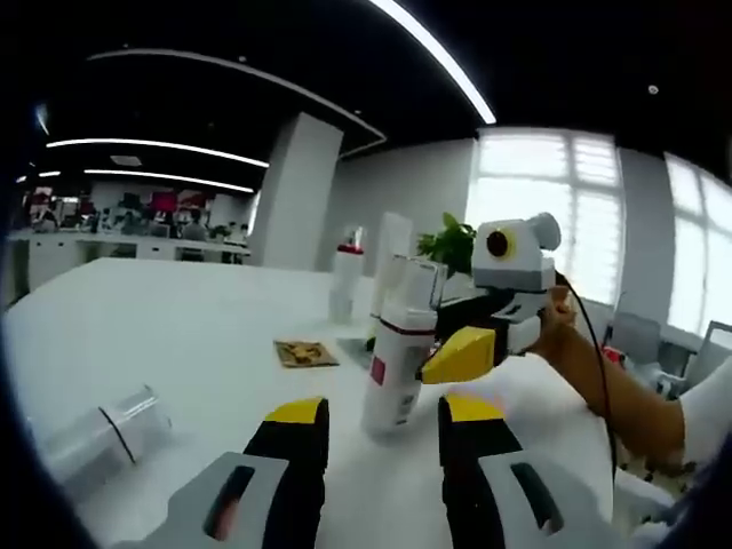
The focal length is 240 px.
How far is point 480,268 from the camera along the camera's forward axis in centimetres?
22.3

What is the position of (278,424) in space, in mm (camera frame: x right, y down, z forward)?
(-38, 52, 77)

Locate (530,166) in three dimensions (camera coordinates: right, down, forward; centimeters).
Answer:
(161.4, -128.5, 194.7)

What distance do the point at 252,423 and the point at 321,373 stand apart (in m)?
0.11

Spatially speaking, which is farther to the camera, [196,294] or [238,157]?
[238,157]

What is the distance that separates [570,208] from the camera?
170.1cm

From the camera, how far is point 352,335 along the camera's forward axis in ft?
1.22

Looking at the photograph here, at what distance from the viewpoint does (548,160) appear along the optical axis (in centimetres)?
179.7

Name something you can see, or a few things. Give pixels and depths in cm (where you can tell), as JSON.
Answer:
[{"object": "gold packet", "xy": [305, 352], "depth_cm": 27.0}, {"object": "white table", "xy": [195, 332], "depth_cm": 23.7}, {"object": "clear jar", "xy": [109, 432]}, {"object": "red-capped white bottle", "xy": [347, 280], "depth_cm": 41.5}]

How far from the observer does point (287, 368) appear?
0.23 metres

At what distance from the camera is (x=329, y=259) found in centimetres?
400.2

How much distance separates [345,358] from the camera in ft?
0.92

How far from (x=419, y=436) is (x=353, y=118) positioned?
10.721 feet

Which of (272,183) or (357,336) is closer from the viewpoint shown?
(357,336)

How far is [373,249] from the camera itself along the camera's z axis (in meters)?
3.33

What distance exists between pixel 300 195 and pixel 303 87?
1361 mm

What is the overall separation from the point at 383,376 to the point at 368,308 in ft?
1.47

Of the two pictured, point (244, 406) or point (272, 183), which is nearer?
point (244, 406)
